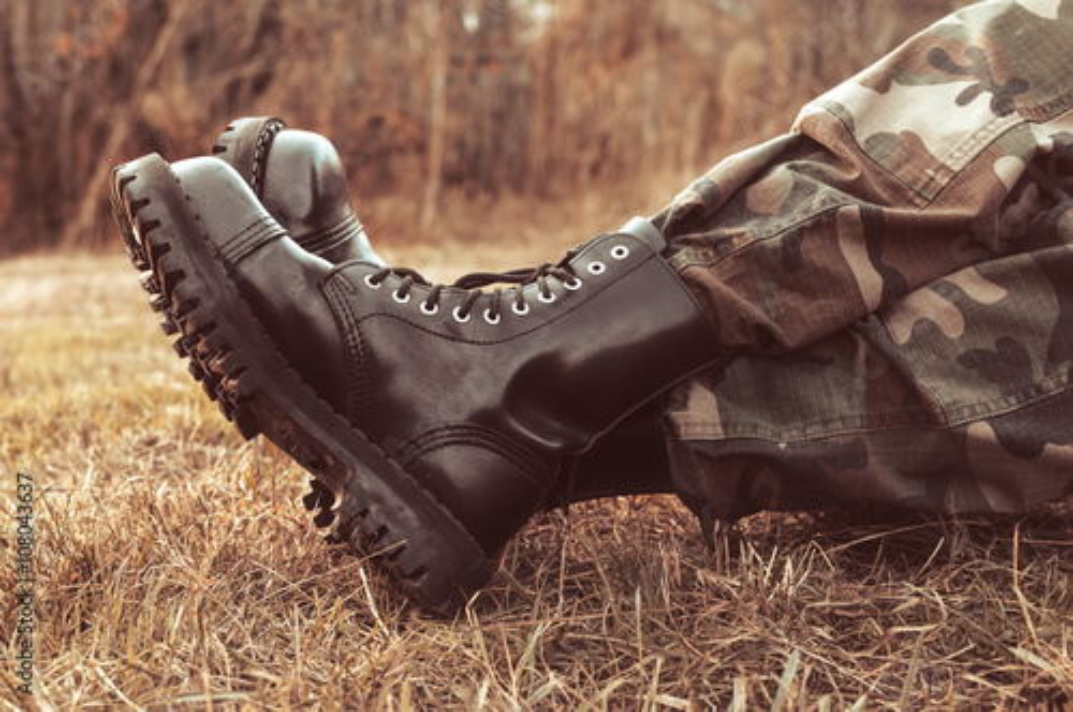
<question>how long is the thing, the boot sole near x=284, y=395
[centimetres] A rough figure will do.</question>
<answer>30 centimeters</answer>
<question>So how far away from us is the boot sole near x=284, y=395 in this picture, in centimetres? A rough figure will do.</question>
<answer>82 centimeters</answer>
